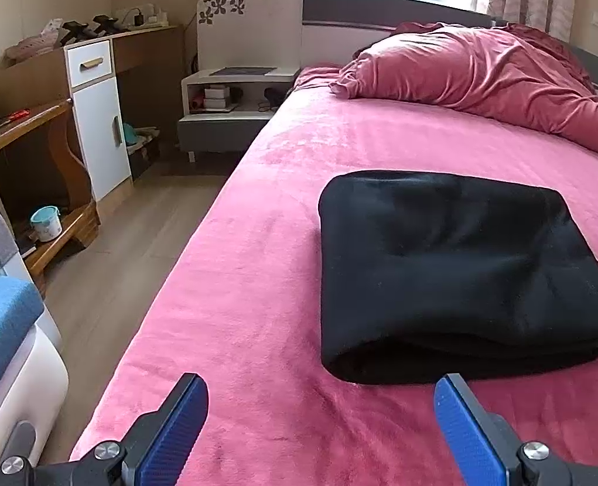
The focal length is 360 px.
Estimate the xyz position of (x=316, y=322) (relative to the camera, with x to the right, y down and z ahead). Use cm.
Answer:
(1.5, 7.1, 31.3)

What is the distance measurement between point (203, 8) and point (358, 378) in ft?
6.221

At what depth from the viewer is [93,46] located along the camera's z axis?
1047 millimetres

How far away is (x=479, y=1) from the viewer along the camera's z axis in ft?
4.441

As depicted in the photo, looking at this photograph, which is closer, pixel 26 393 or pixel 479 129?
pixel 26 393

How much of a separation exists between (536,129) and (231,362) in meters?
1.173

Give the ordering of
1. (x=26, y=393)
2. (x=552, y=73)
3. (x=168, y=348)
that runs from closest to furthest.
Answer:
(x=168, y=348) < (x=26, y=393) < (x=552, y=73)

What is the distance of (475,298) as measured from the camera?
24.1cm

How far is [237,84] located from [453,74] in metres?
1.076

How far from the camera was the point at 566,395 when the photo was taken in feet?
0.745

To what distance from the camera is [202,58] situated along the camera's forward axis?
1692mm

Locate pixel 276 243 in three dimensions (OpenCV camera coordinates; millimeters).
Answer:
(-27, 0, 420)

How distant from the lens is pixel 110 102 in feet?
4.071

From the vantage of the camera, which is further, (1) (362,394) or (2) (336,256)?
(2) (336,256)

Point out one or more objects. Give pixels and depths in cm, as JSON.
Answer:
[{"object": "pink bed", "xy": [269, 482], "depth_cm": 19.3}, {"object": "folded black pants", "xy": [462, 278], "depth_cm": 26.0}]

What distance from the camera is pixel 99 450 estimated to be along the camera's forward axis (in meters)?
0.067

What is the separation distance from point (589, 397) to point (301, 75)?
1.457 metres

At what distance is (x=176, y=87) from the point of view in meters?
1.802
